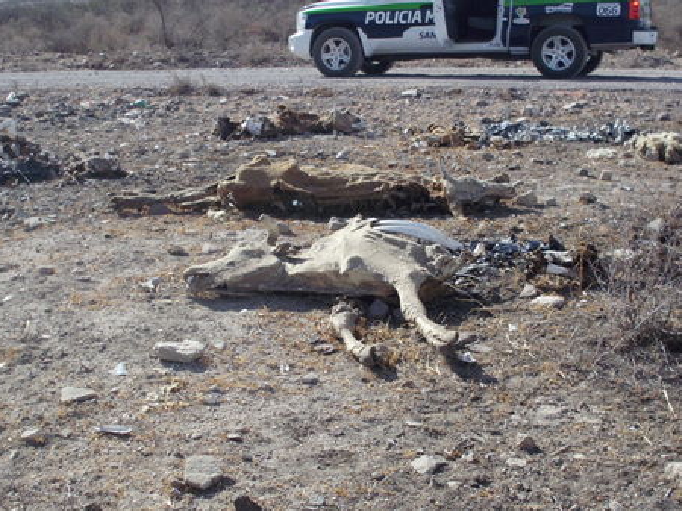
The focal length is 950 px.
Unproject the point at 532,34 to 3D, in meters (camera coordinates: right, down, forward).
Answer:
(2.75, -3.17, 13.57)

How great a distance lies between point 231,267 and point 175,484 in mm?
1984

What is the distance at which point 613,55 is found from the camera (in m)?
18.5

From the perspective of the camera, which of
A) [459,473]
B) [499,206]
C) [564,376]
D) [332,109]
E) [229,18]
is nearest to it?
[459,473]

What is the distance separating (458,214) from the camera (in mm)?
6316

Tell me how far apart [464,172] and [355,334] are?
3.31 metres

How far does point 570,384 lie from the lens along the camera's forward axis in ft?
13.7

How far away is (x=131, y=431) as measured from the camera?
3850mm

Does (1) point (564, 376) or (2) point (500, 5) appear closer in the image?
(1) point (564, 376)

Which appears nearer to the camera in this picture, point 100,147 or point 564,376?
point 564,376

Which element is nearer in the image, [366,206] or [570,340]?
[570,340]

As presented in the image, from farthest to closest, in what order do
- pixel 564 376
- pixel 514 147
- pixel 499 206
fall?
pixel 514 147 → pixel 499 206 → pixel 564 376

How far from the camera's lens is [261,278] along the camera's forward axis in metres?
5.22

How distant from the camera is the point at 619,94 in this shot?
451 inches

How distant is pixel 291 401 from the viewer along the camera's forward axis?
4093 mm

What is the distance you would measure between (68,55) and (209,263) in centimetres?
1816

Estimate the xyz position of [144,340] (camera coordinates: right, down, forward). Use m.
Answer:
(-0.97, 0.42, 4.68)

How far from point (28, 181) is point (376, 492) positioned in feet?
18.9

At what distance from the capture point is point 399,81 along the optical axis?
45.1 feet

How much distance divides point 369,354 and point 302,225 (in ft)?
7.53

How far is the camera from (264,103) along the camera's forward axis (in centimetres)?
1167

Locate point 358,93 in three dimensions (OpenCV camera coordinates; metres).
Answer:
(0.23, -2.10, 12.26)

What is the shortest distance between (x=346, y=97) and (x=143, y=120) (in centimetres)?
259
